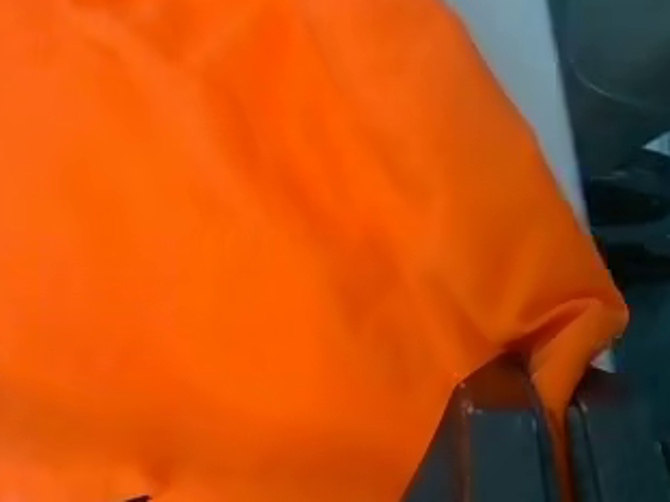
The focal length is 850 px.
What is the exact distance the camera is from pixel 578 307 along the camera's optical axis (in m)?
0.087

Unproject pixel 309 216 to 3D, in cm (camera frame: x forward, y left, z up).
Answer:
(12.2, 0.3, 0.5)

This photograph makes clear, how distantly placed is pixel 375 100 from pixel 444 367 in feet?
0.108

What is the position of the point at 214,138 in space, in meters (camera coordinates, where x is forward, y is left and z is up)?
(0.137, 0.018, 0.017)

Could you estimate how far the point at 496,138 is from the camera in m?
0.095

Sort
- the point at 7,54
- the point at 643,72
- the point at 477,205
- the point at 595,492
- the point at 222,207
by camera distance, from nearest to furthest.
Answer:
1. the point at 595,492
2. the point at 477,205
3. the point at 222,207
4. the point at 7,54
5. the point at 643,72

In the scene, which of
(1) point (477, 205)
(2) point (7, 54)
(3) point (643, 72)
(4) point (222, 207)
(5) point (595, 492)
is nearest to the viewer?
(5) point (595, 492)

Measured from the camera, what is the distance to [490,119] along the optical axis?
0.317 ft

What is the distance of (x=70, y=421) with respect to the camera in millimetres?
144

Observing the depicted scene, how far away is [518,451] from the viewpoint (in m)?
0.071

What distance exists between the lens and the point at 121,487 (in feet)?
0.442

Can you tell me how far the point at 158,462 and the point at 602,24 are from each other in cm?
34.6

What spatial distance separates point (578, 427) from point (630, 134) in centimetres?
41.3

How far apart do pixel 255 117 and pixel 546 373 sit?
0.069 m

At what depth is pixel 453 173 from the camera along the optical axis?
9.5 centimetres

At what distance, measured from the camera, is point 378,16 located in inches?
4.30

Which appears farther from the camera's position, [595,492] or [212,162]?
[212,162]

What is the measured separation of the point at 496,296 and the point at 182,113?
0.073 metres

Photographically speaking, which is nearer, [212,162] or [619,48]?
[212,162]

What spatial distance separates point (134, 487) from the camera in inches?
5.25

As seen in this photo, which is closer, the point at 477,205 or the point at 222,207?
the point at 477,205

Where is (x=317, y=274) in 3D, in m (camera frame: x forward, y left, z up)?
(0.118, 0.002, -0.003)
